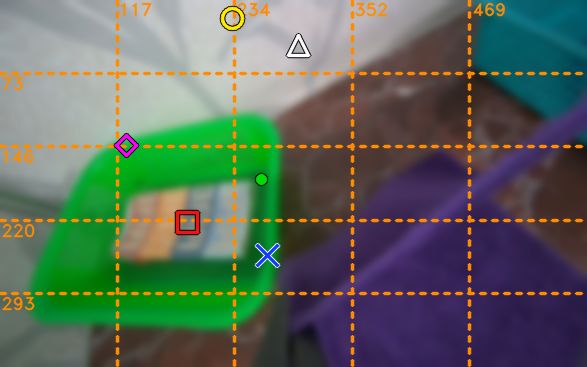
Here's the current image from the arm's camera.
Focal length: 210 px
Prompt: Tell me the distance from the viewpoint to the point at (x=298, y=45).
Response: 0.391 metres

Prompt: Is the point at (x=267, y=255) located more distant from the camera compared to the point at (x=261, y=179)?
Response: no

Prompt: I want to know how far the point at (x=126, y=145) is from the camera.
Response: 0.375 metres

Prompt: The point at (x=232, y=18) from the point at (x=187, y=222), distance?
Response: 0.319 metres

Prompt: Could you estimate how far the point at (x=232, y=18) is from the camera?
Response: 0.321 metres

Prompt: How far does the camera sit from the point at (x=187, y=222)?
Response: 0.359 metres

